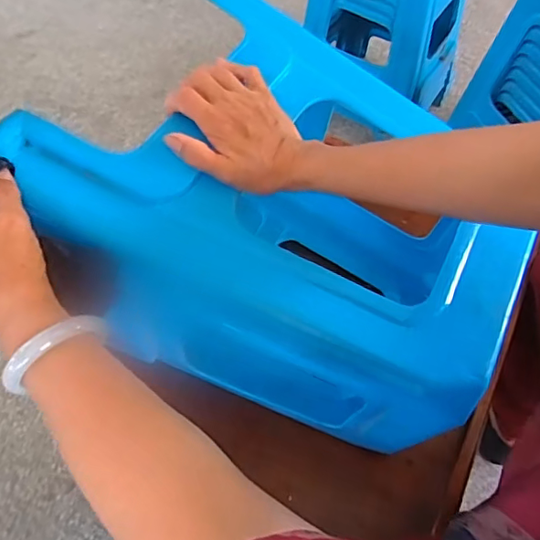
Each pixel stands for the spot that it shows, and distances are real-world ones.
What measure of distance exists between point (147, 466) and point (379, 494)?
1.380 feet

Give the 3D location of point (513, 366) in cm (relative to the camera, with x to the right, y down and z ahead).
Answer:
(39.3, 15.5, 81.8)

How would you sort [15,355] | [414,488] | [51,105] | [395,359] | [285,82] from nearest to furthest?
[15,355] → [395,359] → [285,82] → [414,488] → [51,105]

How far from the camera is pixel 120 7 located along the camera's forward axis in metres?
1.803

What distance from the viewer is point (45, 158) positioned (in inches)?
17.06

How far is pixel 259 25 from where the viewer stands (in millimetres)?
526

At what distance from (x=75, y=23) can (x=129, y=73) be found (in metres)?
0.292

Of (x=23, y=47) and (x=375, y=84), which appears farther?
(x=23, y=47)

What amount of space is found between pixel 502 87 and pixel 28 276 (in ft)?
3.167

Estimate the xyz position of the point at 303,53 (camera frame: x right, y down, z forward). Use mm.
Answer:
(36, -231, 532)

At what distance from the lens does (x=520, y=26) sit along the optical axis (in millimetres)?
895

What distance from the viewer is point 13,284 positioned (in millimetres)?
372

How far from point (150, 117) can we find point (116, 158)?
118.5 cm

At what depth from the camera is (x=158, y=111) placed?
1544 mm

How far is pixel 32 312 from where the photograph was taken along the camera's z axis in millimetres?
372

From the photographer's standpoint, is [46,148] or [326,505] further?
[326,505]

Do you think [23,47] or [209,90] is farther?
[23,47]

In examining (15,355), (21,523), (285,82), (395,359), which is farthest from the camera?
(21,523)

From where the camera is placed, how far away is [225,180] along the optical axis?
44.5 cm

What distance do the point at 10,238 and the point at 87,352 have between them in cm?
10.1

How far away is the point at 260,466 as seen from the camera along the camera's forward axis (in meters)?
0.666

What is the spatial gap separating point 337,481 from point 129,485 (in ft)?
1.368

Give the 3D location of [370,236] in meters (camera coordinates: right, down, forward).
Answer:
(0.155, -0.053, 0.783)
